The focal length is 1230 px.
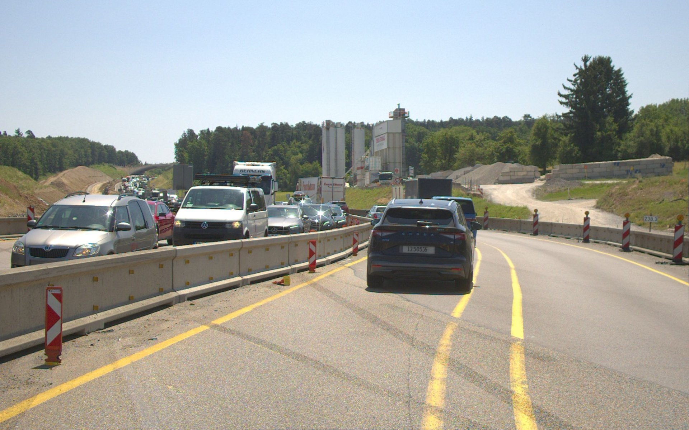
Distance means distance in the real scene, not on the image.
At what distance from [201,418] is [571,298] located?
44.1 feet

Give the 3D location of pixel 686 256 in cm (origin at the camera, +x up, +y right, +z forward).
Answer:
(-135, 1017, 3634)

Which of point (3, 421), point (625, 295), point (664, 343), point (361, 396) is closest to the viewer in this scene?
point (3, 421)

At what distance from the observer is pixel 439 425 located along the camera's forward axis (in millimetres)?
8326

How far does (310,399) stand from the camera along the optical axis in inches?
374

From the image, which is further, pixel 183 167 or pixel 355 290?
pixel 183 167

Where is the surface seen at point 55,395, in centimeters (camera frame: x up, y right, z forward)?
(-139, -217, 932)

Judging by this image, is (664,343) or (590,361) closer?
(590,361)

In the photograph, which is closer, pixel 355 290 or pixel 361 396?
pixel 361 396

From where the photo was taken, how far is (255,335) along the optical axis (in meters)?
13.6

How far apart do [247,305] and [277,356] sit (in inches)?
221

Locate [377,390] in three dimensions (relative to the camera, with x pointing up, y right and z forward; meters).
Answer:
(-1.45, 0.28, 9.93)

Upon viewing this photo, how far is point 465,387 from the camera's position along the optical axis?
33.1ft

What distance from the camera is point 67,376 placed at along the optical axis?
10466 mm

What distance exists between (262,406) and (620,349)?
5383mm

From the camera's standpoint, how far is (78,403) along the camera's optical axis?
29.5ft

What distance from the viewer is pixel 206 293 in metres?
18.5

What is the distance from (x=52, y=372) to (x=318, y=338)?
364 cm

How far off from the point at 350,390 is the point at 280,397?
717 millimetres

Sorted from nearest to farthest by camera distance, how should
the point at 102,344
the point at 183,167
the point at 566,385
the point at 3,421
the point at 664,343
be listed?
the point at 3,421, the point at 566,385, the point at 102,344, the point at 664,343, the point at 183,167

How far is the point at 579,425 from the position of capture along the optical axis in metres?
8.48

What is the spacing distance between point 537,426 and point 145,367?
396 centimetres

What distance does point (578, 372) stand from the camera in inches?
440
